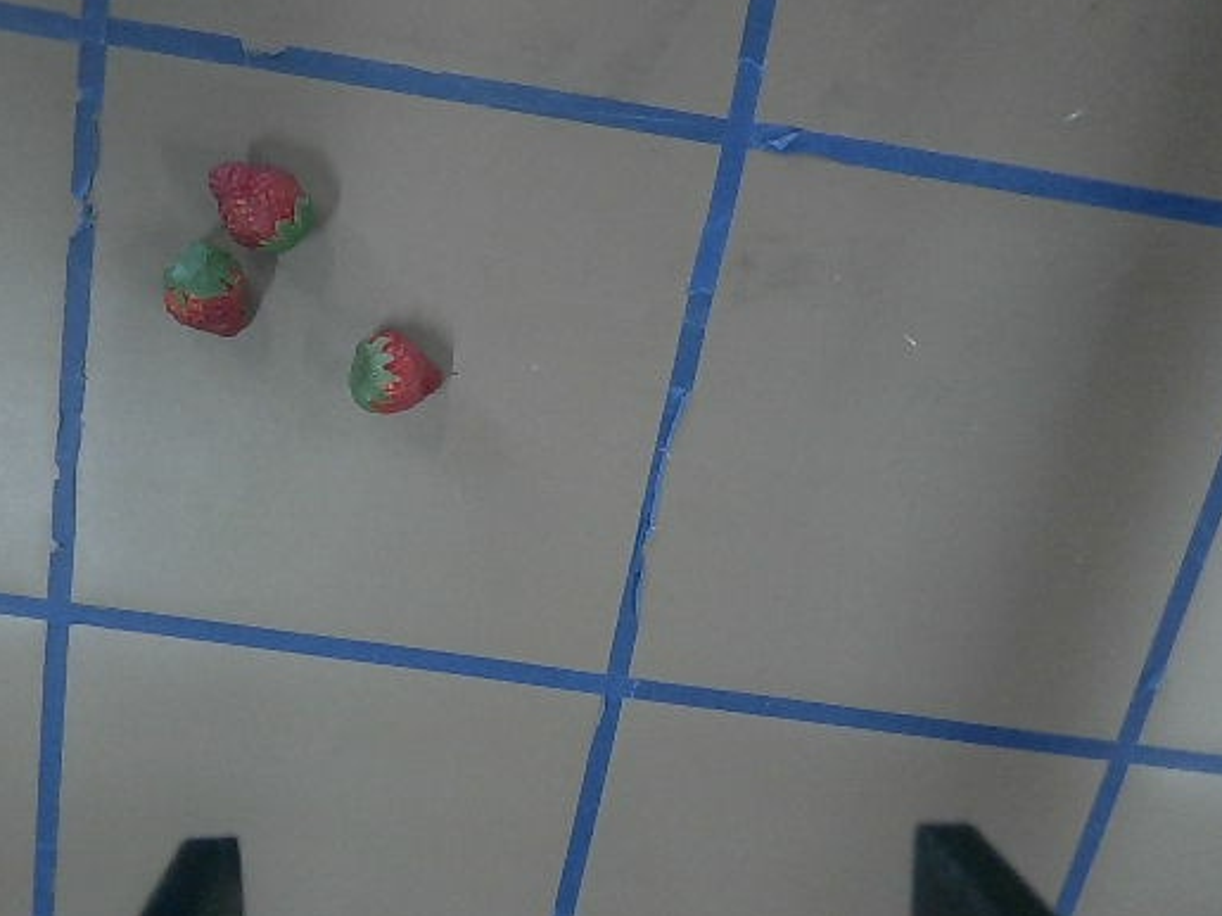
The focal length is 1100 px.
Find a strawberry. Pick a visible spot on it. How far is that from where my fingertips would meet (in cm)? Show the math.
Where the fingertips would meet: pixel (571, 856), depth ~ 16.0 cm
Strawberry: pixel (264, 205), depth ~ 39.5 cm
Forward = object depth - fingertip depth = 39.5 - 16.0 = 23.5 cm
Right of the fingertips ~ -9.2 cm
Down from the fingertips ~ -14.9 cm
Total distance = sqrt(forward**2 + right**2 + down**2) = sqrt(23.5**2 + (-9.2)**2 + (-14.9)**2) = 29.3 cm
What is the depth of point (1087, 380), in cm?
44.8
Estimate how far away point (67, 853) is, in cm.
50.3
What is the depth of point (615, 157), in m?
0.420
